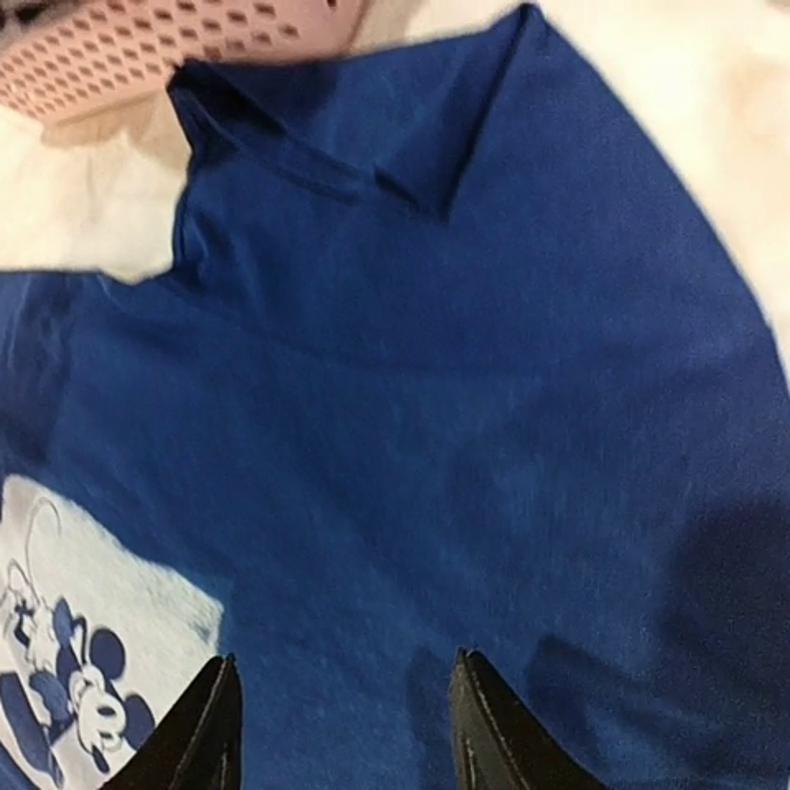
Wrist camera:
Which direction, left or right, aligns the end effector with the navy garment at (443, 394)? right
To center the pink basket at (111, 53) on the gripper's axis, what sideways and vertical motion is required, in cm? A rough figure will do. 11 cm left; 14 cm up
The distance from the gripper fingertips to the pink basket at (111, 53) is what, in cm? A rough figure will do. ~28 cm
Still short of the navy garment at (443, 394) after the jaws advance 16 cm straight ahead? no
